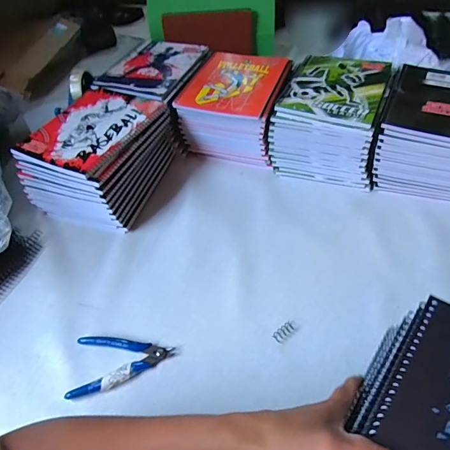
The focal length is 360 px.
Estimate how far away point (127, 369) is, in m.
0.42
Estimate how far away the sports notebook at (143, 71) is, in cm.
67.5
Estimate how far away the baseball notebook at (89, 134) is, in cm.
56.0
